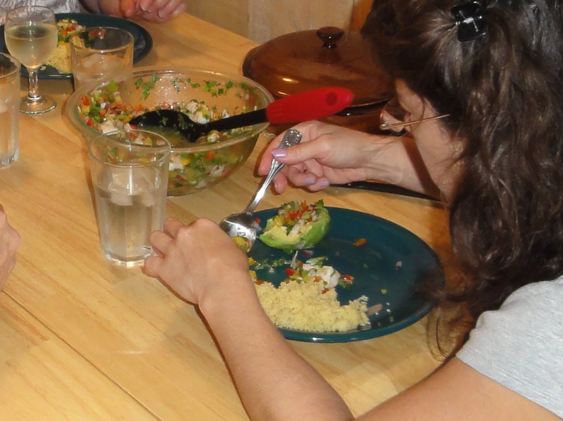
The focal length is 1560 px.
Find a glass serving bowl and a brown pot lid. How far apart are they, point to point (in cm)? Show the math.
Glass serving bowl: at (175, 95), depth ≈ 207.8 cm
Brown pot lid: at (318, 65), depth ≈ 204.3 cm
Offset across the image ≈ 19.0 cm
Depth offset = 207.8 - 204.3 = 3.5 cm
Distance = √(offset across the image² + depth offset²) = √(19.0² + 3.5²) = 19.3 cm
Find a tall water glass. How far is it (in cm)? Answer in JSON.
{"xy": [128, 192], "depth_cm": 173.9}
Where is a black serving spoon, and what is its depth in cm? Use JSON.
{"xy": [255, 117], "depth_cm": 188.6}
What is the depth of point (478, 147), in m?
1.52
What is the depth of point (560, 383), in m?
1.42
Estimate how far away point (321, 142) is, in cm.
189.2
